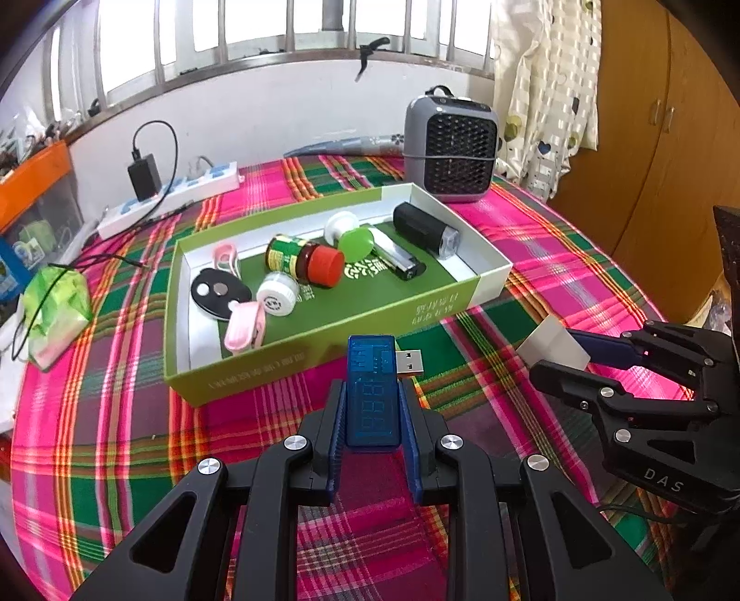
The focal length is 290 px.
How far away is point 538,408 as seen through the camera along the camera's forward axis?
0.496 feet

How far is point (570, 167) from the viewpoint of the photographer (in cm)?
74.2

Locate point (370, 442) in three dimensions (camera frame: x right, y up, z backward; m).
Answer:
(0.001, -0.049, -0.101)

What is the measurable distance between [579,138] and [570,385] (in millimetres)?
1028

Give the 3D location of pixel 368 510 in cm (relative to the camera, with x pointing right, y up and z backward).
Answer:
(0.0, -9.7, -11.6)

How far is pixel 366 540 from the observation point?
0.345 feet

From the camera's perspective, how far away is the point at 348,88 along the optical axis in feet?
1.605

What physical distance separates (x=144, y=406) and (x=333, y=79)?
657 millimetres

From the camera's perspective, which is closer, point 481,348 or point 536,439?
point 536,439

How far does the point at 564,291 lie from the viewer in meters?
0.225

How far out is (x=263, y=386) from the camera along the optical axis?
0.160 metres

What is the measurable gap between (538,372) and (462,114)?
0.872ft

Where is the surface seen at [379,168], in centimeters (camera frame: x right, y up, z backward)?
(1.9, 22.5, -40.5)

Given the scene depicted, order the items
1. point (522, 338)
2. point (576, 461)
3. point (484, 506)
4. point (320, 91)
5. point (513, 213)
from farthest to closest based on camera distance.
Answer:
point (320, 91), point (513, 213), point (522, 338), point (576, 461), point (484, 506)

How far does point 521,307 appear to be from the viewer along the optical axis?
0.687 feet

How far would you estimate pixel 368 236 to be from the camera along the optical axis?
22.3cm

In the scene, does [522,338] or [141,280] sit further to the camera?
[141,280]

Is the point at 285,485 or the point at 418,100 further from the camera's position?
the point at 418,100

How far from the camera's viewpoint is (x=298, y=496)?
64 millimetres

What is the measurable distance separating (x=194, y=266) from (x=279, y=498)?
23.9 centimetres

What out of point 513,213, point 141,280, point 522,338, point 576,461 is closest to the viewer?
point 576,461

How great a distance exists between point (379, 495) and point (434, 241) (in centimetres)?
19.5

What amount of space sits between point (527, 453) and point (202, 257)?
294mm
